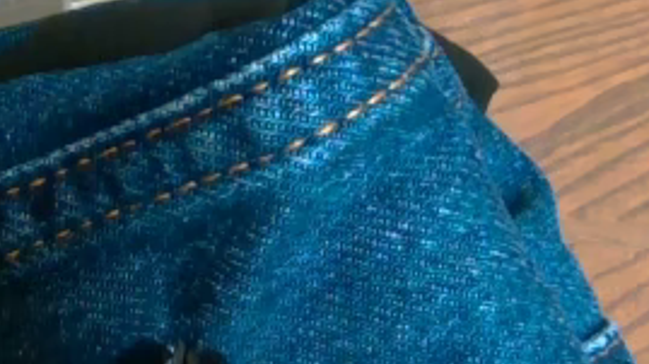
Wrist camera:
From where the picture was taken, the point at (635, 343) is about 26 centimeters away.
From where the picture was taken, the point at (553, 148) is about 25 centimeters away.
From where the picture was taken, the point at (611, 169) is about 26 centimeters away.
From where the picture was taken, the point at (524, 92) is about 25 centimeters away.
